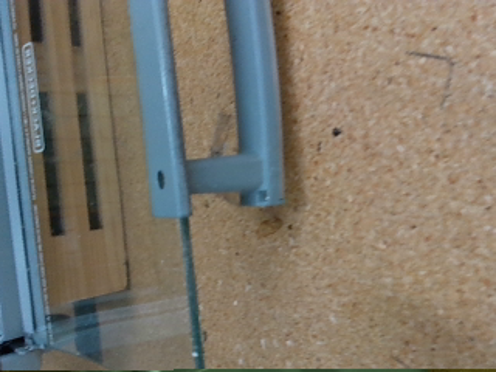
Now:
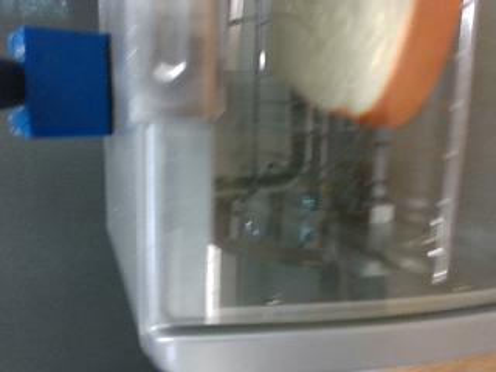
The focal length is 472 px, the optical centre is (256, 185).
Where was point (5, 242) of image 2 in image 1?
out of view
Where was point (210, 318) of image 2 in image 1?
out of view
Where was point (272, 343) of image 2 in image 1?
out of view
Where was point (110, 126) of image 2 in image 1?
out of view
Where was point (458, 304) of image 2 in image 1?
out of view
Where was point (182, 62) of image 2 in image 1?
out of view
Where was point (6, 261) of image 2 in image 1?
out of view
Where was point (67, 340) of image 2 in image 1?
out of view
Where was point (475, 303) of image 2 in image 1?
out of view
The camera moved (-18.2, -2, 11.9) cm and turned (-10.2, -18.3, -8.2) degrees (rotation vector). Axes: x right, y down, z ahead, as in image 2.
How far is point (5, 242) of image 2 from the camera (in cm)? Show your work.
Match in image 1: out of view, so can't triangulate
Estimated depth ≈ 54.0 cm
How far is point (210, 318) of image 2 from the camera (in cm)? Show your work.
Match in image 1: out of view, so can't triangulate
Estimated depth ≈ 17.8 cm
